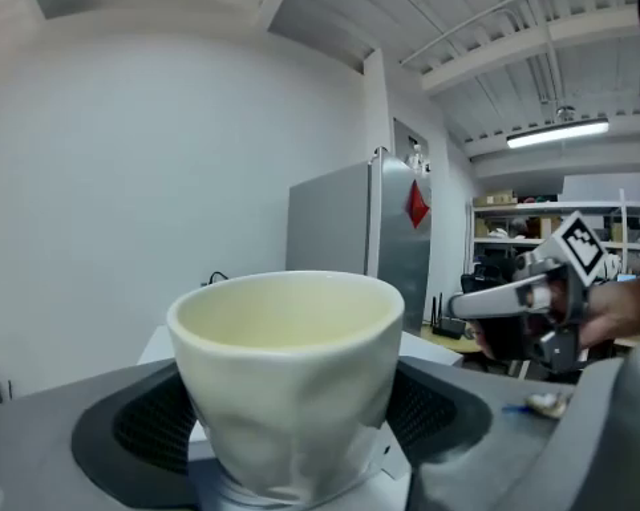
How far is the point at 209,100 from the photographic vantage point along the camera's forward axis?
0.82 m

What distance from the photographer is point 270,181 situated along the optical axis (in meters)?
1.03

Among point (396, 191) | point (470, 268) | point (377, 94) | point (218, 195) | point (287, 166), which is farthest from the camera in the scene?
point (470, 268)

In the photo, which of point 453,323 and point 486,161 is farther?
point 486,161

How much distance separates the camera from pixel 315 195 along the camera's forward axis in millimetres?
842

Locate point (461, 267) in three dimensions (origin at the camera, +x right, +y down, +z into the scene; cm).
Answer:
(199.3, 16.2, 250.9)

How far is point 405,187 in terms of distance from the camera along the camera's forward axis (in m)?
0.71

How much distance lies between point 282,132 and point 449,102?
2153 mm

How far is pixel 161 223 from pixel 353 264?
2.816 feet

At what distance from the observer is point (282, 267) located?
107.6 centimetres

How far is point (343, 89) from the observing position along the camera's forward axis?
1.28m

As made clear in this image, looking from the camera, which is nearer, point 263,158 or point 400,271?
point 400,271

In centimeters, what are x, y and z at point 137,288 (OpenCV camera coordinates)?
(-82.4, 14.9, 70.2)

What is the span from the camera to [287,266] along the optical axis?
1000 mm

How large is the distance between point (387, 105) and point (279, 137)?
87.4 centimetres

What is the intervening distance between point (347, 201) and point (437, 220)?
4.510ft

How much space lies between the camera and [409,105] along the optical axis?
4.635 feet
